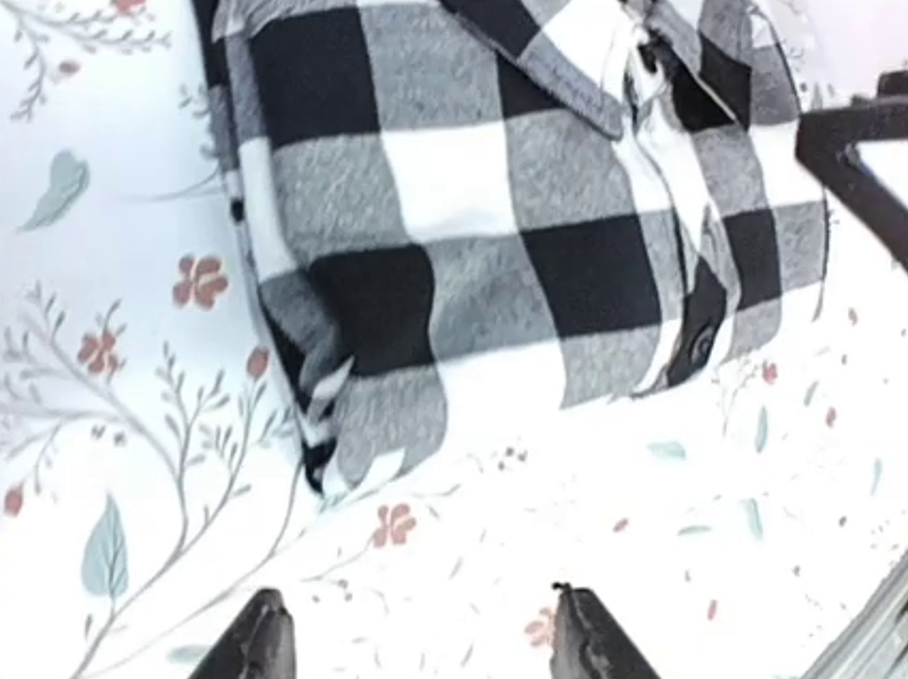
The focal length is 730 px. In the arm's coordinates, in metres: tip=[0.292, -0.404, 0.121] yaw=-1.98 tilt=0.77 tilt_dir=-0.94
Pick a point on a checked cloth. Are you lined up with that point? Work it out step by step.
Checked cloth: pixel (507, 109)
Going straight down, the gripper lands at: (245, 501)
Offset right in the picture ≈ 0.063 m
Offset up in the picture ≈ 0.113 m
Picture right, in the arm's axes = (cos(yaw), sin(yaw)) = (cos(-1.98), sin(-1.98)) = (-0.398, -0.917)
Picture up, in the arm's axes = (-sin(yaw), cos(yaw)) = (0.917, -0.398)
Move = offset right * picture right + offset up * picture up = 0.063 * (-0.398, -0.917) + 0.113 * (0.917, -0.398) = (0.079, -0.103) m
New position = tip + move = (0.292, -0.404) + (0.079, -0.103) = (0.371, -0.507) m
Distance to move = sqrt(0.079^2 + (-0.103)^2) = 0.130 m
Lined up (within 0.02 m)? 0.130 >= 0.02, so no
